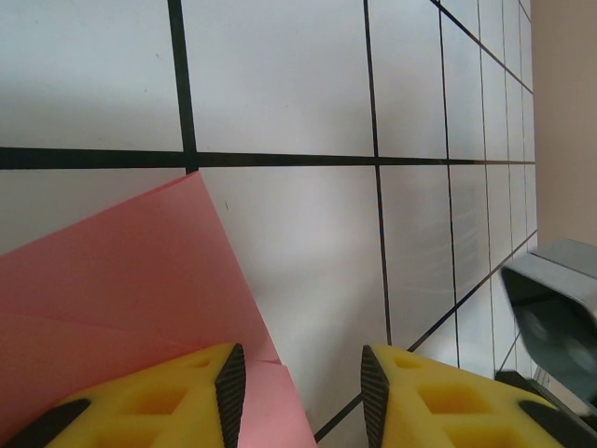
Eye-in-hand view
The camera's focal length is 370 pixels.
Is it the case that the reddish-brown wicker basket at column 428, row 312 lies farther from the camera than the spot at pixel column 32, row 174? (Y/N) I can't spot any reddish-brown wicker basket.
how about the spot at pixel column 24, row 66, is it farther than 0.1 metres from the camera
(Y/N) N
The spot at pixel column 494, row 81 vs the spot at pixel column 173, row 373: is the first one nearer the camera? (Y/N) N
